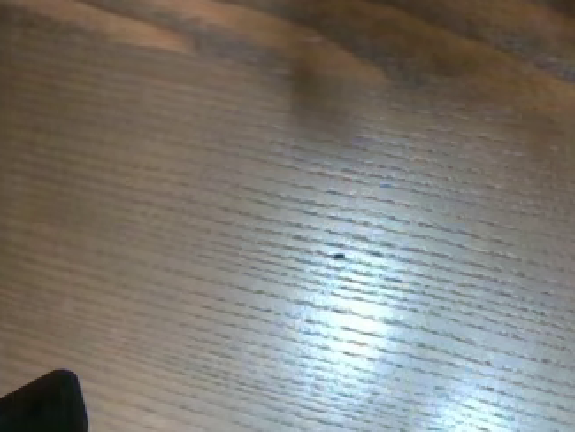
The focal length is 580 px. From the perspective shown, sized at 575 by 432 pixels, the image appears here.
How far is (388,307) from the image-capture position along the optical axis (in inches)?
7.15

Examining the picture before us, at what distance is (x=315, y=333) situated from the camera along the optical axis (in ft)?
0.62

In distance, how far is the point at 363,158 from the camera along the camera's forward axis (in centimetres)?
17.2

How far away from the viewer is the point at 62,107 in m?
0.19

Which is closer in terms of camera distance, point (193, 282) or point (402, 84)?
point (402, 84)

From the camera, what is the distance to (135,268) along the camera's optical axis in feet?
0.66

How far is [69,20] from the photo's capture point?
0.602ft

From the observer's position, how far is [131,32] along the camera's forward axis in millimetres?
180

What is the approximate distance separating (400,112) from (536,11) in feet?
0.15

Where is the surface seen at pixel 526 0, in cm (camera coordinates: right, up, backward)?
(6.5, 5.9, -14.9)

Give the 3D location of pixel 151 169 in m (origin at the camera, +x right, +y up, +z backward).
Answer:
(-0.043, 0.015, -0.190)

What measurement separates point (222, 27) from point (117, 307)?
10.1cm

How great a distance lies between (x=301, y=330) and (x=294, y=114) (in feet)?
0.23

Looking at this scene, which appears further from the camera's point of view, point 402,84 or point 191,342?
point 191,342

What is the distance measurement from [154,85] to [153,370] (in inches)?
3.88

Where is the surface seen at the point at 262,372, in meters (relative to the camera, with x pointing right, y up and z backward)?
(-0.008, -0.053, -0.199)

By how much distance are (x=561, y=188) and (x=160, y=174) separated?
124 mm

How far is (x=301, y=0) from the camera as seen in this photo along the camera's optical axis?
0.16m

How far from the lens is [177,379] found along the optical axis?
20.8 cm

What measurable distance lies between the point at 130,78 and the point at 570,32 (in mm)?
131

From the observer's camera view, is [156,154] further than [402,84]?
Yes
